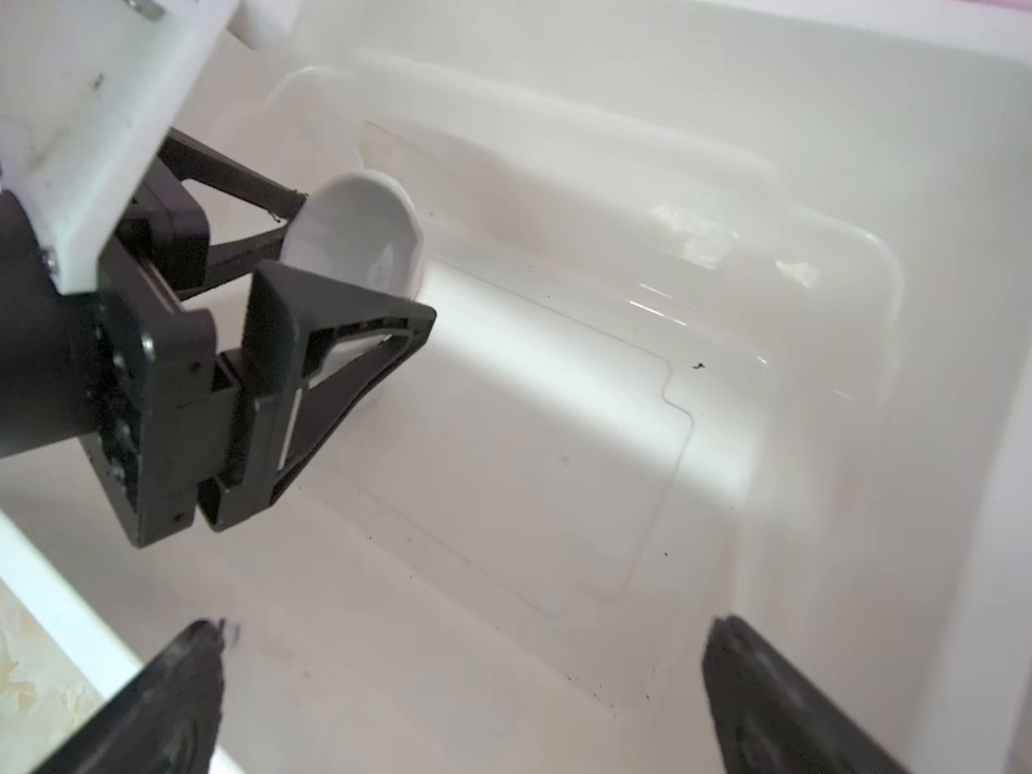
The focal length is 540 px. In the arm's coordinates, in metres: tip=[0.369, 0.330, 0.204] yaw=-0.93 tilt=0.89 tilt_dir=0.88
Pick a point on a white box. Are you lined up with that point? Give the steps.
White box: at (948, 105)
Going straight down, the gripper lands at: (564, 602)
Error right in the picture ≈ 0.121 m
Error up in the picture ≈ 0.113 m
Picture right, in the arm's axes = (cos(yaw), sin(yaw)) = (cos(-0.93), sin(-0.93)) = (0.598, -0.802)
Picture up, in the arm's axes = (-sin(yaw), cos(yaw)) = (0.802, 0.598)
Move = error right * picture right + error up * picture up = 0.121 * (0.598, -0.802) + 0.113 * (0.802, 0.598) = (0.163, -0.029) m
Goal = tip + move = (0.369, 0.330) + (0.163, -0.029) = (0.532, 0.301) m
Distance to move = sqrt(0.163^2 + (-0.029)^2) = 0.166 m
Lined up (within 0.02 m)? 0.166 >= 0.02, so no
